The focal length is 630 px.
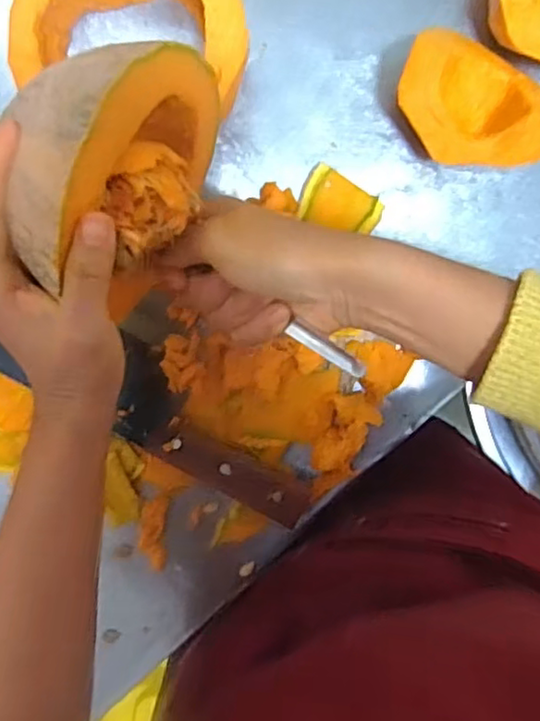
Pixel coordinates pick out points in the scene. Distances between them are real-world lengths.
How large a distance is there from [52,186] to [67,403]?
104 millimetres

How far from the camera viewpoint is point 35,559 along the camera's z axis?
0.31 metres

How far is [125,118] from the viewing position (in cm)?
25.8

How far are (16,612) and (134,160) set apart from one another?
0.21 meters

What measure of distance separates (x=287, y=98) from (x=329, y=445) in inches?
10.14

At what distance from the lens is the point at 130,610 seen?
509 millimetres

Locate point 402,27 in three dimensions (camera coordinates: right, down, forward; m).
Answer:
(0.099, -0.249, 0.444)

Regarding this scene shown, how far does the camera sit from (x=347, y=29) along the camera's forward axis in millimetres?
448

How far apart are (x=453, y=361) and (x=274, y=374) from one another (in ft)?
0.53

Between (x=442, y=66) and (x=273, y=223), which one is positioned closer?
(x=273, y=223)

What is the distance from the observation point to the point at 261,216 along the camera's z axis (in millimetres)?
307

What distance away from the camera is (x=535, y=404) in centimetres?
28.7

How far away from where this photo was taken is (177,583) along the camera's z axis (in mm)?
506

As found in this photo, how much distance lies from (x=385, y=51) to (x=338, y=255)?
0.809 feet

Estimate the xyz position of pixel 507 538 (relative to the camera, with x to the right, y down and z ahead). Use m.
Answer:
(0.151, 0.110, 0.417)

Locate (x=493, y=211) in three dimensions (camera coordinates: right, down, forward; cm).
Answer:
(16.9, -11.3, 46.5)

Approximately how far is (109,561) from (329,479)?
180 millimetres

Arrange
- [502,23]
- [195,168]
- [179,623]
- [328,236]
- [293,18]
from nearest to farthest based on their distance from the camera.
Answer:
1. [328,236]
2. [195,168]
3. [502,23]
4. [293,18]
5. [179,623]

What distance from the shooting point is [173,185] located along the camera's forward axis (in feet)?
0.95

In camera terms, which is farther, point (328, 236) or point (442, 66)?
point (442, 66)

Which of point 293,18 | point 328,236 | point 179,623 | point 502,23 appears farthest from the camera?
point 179,623

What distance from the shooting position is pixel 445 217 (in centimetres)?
46.6

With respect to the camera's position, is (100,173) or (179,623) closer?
(100,173)
